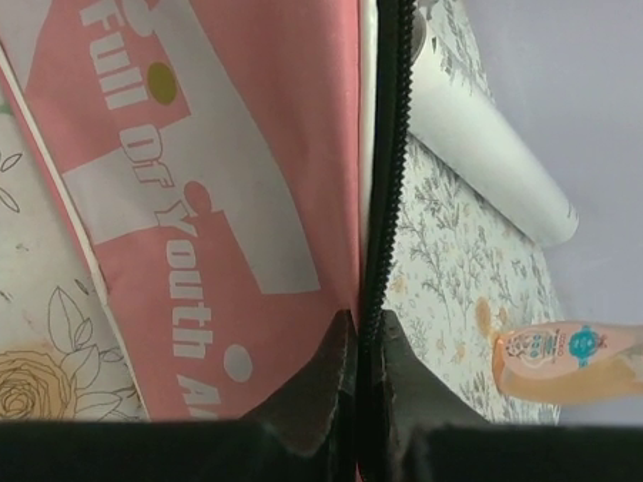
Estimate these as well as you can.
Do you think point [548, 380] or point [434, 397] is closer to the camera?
point [434, 397]
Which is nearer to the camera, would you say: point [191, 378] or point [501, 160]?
point [191, 378]
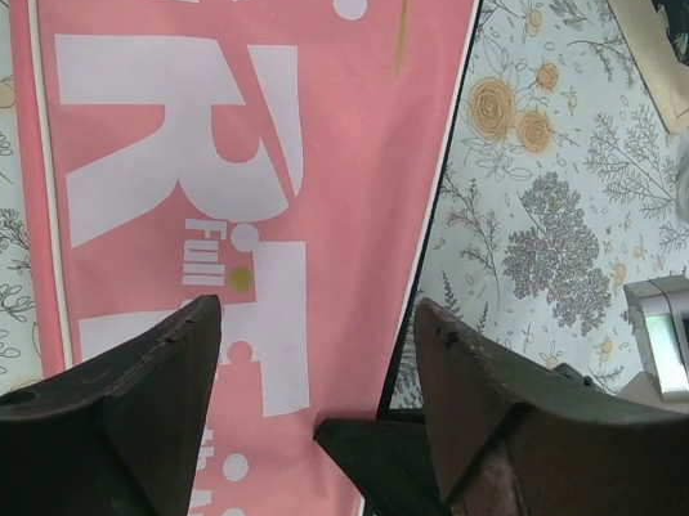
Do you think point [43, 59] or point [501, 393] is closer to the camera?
point [501, 393]
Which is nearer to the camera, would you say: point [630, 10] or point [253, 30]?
point [253, 30]
